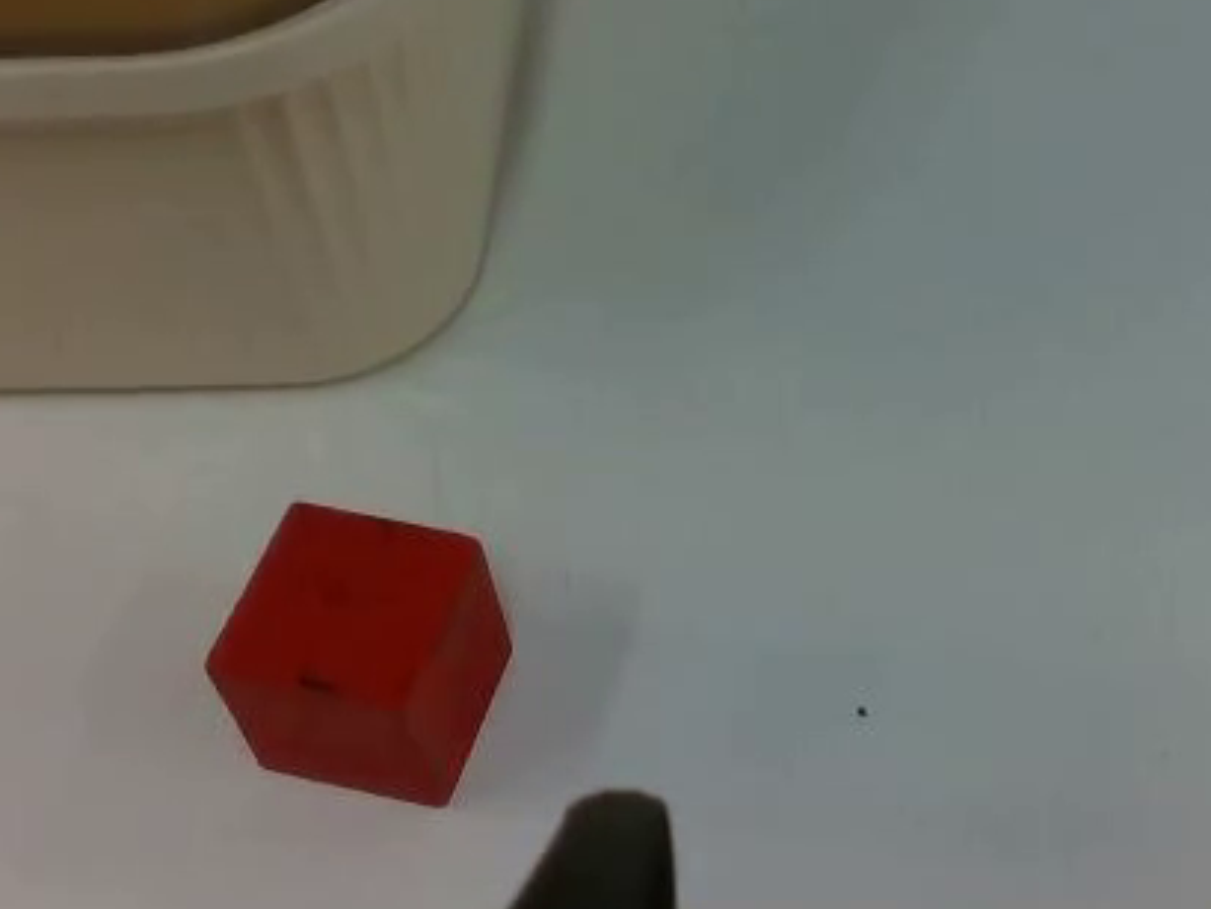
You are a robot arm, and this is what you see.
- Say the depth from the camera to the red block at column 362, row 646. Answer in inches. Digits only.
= 16.5
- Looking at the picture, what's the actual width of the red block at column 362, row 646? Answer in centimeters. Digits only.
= 6.8
